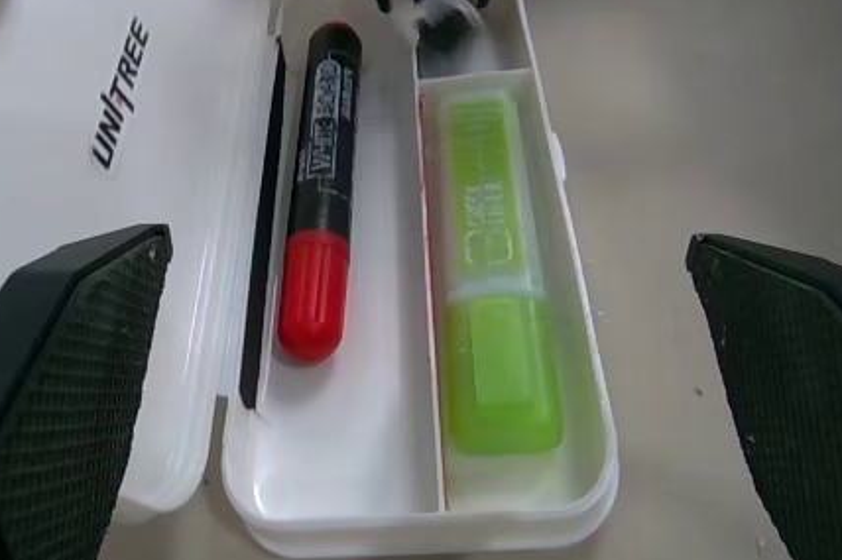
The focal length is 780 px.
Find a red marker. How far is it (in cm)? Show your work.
Location: (319, 234)
Edges: (294, 190), (351, 195)
Apparent size = sqrt((351 - 294)**2 + (195 - 190)**2) = 57 px
Physical size ~ 1.5 cm
Distance = focal length * physical size / apparent size = 780 * 1.5 / 57 = 20.5 cm
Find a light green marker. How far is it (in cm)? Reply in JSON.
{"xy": [502, 393], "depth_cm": 17.0}
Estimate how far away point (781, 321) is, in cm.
8.1
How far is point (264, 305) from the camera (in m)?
0.203
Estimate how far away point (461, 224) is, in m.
0.204
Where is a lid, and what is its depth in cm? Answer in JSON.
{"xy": [87, 93], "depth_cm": 17.5}
